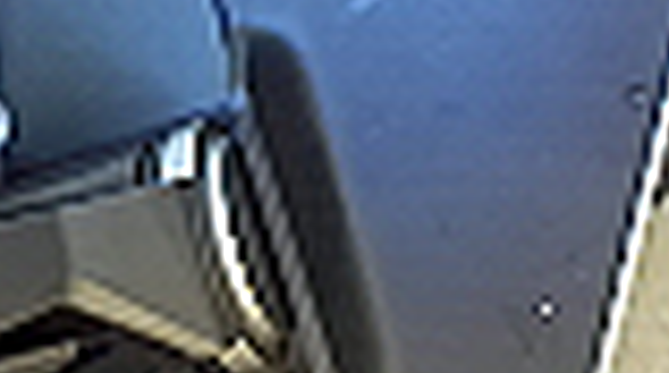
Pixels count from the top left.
What distance separates the spot at pixel (283, 267) from the camera (cm)? Use a full sentence.
Looking through the camera, the spot at pixel (283, 267) is about 38.7 centimeters away.
Quick one: depth of the spot at pixel (359, 80) (cm)? Use a full sentence.
From where the picture was taken, the spot at pixel (359, 80) is about 41.5 centimeters away.
Quick sanity check: the spot at pixel (605, 80) more than 20 centimeters out from the camera?
Yep.
Between the spot at pixel (478, 122) and the spot at pixel (199, 360), which is at greater depth? Use a full sentence.
Depth comparison of the spot at pixel (478, 122) and the spot at pixel (199, 360): the farther is the spot at pixel (478, 122).
How far is the spot at pixel (309, 21) from me, looking through this camera (cm)? Use a full sentence.
The z-distance from the camera to the spot at pixel (309, 21) is 42.2 centimeters.
